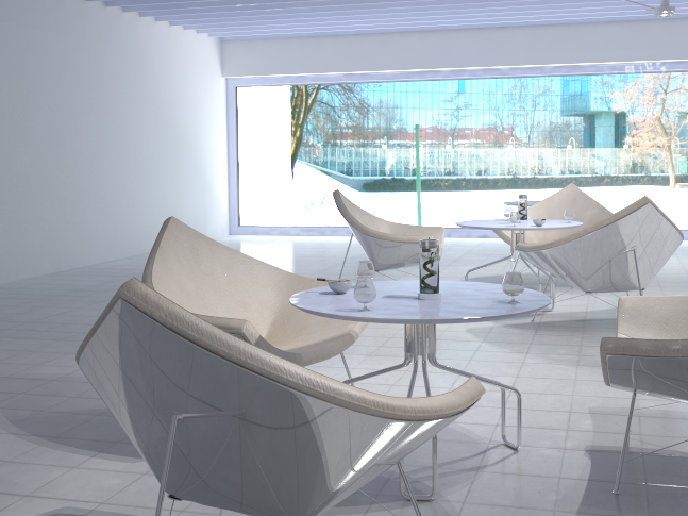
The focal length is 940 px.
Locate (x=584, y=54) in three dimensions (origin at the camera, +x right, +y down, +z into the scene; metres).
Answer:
(2.71, -2.29, 10.56)

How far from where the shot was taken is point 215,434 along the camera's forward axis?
6.22 feet

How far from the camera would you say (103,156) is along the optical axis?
29.7 ft

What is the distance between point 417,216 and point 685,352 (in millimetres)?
10578

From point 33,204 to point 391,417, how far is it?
266 inches

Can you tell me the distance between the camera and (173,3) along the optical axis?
9184mm

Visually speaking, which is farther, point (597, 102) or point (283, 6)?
point (597, 102)

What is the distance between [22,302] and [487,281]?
3456mm

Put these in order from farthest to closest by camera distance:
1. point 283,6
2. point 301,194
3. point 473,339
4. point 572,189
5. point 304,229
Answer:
point 301,194 → point 304,229 → point 283,6 → point 572,189 → point 473,339

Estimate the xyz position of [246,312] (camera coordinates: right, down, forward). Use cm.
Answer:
(-38, 21, 371)

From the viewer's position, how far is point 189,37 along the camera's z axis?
10.8m

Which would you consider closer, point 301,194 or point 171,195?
point 171,195

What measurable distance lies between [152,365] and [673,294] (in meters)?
5.47

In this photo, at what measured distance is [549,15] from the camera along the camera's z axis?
9.94 metres

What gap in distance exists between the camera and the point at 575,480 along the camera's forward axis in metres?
2.87

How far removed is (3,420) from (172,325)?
2.14m

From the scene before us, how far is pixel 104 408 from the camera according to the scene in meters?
3.76

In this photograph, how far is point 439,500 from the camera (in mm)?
2720

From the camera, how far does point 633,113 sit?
12168 mm

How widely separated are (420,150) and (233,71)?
2873mm

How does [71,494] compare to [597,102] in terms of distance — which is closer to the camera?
[71,494]

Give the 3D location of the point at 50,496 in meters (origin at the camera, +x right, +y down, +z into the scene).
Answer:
(-0.86, 0.70, 2.79)

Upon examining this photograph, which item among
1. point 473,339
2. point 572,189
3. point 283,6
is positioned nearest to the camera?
point 473,339
